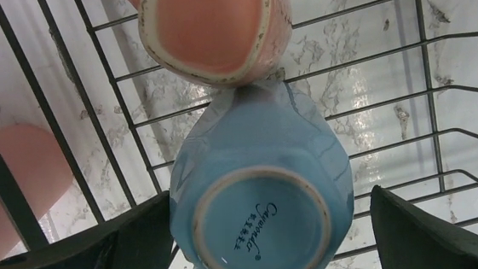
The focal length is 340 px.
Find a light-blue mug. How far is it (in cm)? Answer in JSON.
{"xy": [262, 192], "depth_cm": 10.7}
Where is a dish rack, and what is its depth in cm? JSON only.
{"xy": [14, 201], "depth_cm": 13.0}
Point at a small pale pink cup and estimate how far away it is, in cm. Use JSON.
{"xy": [215, 10], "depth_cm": 11.1}
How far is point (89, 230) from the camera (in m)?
0.097
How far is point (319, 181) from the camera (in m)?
0.107
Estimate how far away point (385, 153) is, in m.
0.249
